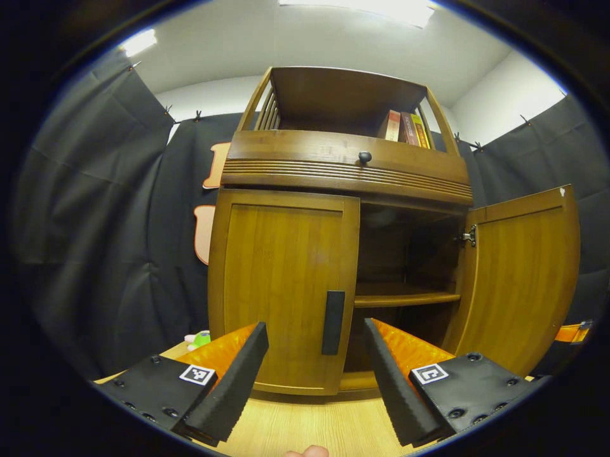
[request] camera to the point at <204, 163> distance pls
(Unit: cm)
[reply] Around 94.6 centimeters.
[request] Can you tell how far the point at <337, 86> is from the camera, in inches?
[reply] Close to 23.5 inches.
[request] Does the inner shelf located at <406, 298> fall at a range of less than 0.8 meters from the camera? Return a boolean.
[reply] True
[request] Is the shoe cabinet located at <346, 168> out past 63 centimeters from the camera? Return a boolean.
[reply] False
